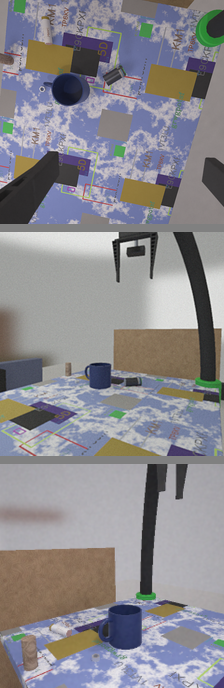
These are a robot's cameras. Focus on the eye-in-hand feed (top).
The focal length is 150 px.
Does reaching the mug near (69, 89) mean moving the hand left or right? Left
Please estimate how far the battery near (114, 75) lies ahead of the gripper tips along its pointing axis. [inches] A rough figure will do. 13in
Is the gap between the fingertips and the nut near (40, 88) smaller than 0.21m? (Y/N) N
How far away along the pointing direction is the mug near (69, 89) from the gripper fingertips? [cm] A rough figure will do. 36cm
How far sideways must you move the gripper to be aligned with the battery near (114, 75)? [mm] Left by 18mm
